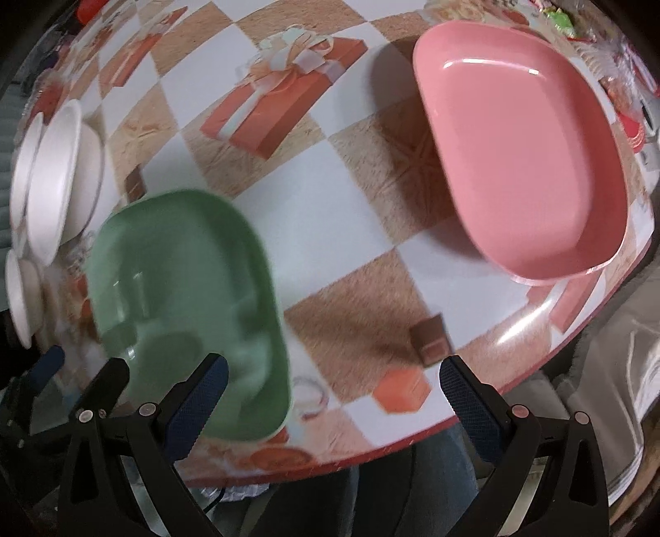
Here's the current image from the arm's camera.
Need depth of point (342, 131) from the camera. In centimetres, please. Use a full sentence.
Along the camera's viewing axis, point (342, 131) is 10.5 centimetres out.
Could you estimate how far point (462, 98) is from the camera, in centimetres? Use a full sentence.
From where the picture was taken, point (462, 98) is about 9.1 centimetres away.
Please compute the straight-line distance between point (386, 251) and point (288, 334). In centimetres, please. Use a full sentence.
In the real scene, point (386, 251) and point (288, 334) are separated by 6.3 centimetres, point to point.
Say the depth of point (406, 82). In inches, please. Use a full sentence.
Point (406, 82) is at a depth of 3.8 inches.
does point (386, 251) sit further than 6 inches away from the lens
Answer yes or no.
No.
